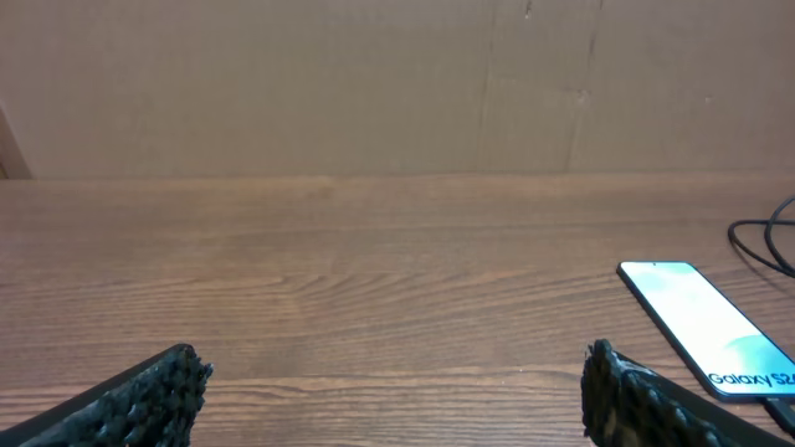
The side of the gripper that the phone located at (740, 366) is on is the right.
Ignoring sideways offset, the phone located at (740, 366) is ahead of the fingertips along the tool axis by 15 centimeters.
